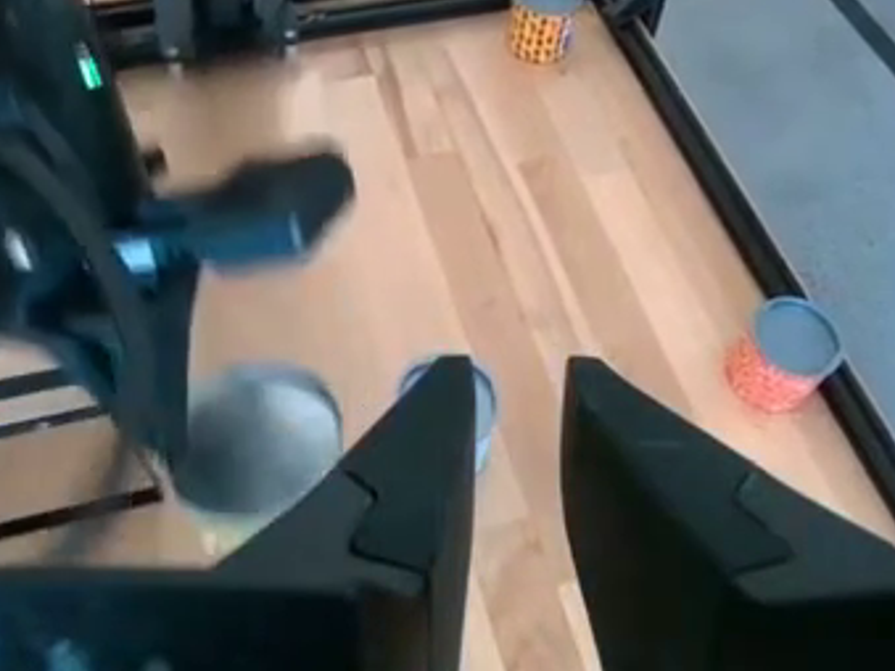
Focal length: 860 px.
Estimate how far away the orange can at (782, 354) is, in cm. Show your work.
Physical size ~ 8.4 cm
Opposite edges: (741, 399), (822, 312)
Size in the image = sqrt((822 - 741)**2 + (399 - 312)**2) = 119 px
Depth = focal length * physical size / size in the image = 860 * 8.4 / 119 = 60.7 cm
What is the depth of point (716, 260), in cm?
69.7
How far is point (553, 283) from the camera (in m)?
0.677
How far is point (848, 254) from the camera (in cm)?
177.7
